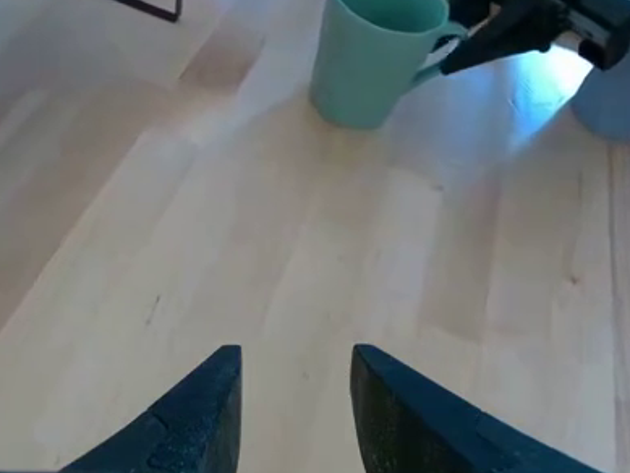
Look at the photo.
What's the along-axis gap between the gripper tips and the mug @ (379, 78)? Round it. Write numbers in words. Thirty-three centimetres
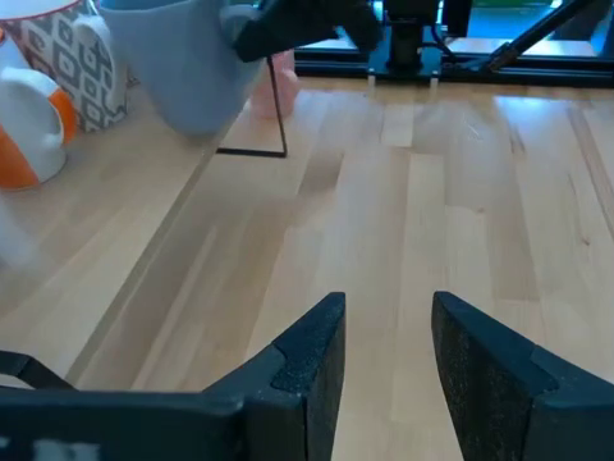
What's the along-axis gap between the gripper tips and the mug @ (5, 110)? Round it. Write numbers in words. Twenty centimetres
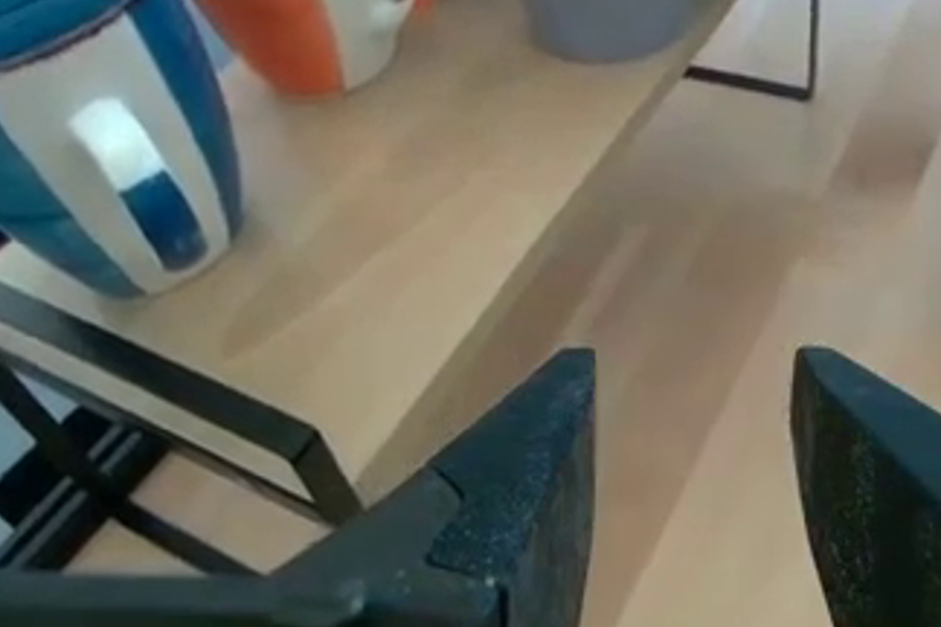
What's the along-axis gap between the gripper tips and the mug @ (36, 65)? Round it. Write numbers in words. Sixteen centimetres
